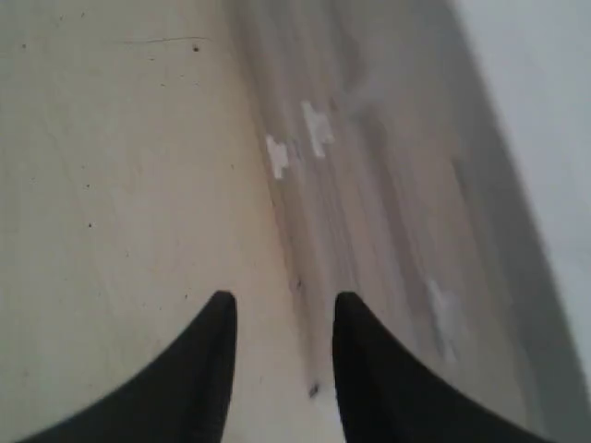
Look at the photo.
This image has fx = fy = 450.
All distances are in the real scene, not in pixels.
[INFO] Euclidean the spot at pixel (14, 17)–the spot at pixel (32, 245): 16.0 centimetres
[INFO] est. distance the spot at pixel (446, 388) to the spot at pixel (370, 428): 1.5 centimetres
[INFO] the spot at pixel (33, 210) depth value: 30.4 centimetres
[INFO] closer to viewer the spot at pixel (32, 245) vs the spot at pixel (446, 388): the spot at pixel (446, 388)
